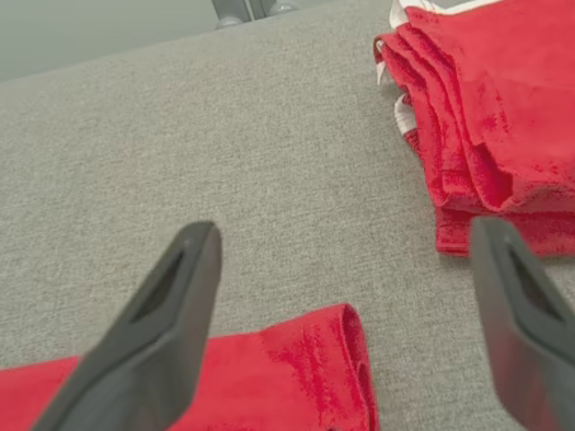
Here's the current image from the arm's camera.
Q: Which of the spot at pixel (211, 417) and the spot at pixel (12, 138) is the camera farther from?
A: spot at pixel (12, 138)
Q: Tell me if the spot at pixel (550, 84) is beyond 100mm from the camera.
A: Yes.
Q: which is nearer, the spot at pixel (378, 304) or the spot at pixel (349, 425)
A: spot at pixel (349, 425)
Q: What's the depth to the spot at pixel (383, 413) (mm)? Leave out the unit.
A: 212
